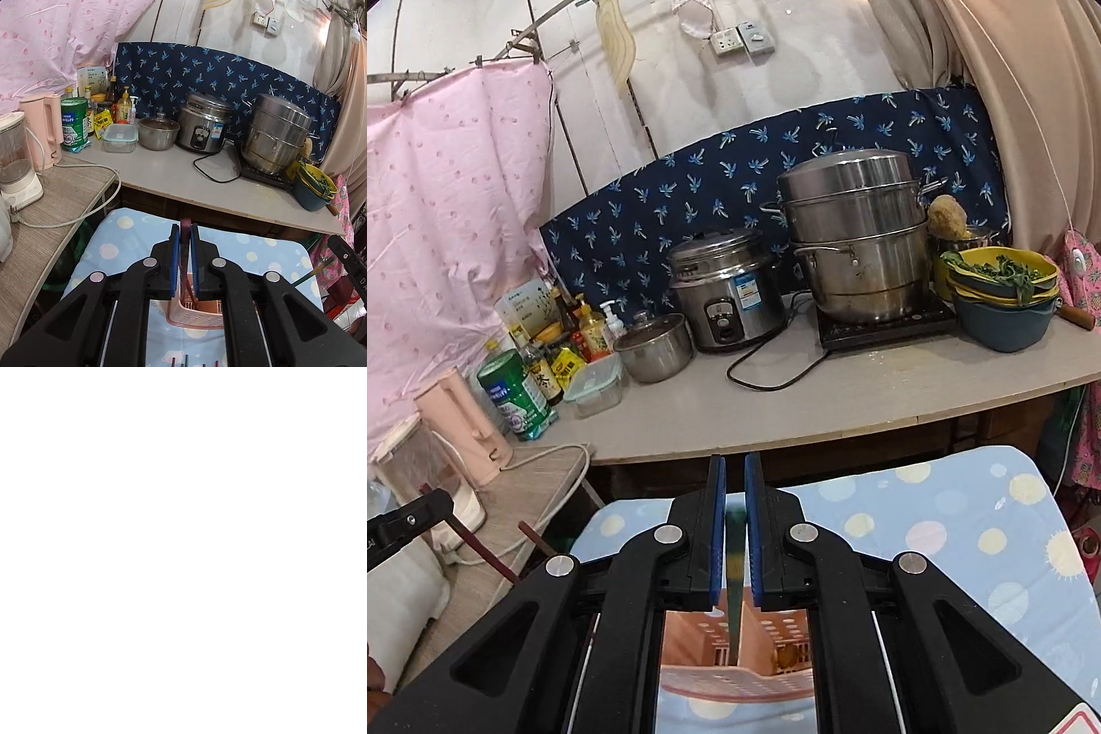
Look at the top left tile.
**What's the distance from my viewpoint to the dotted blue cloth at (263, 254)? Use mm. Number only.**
454

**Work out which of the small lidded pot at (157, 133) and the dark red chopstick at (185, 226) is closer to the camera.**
dark red chopstick

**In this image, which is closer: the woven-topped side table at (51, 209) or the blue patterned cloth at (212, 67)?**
woven-topped side table

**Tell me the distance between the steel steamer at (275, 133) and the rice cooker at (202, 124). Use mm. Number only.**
313

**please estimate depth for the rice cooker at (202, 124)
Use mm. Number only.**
717

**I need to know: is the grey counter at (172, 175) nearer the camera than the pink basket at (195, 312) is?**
no

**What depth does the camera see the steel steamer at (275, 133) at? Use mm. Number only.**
599

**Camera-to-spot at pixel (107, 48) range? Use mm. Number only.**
682

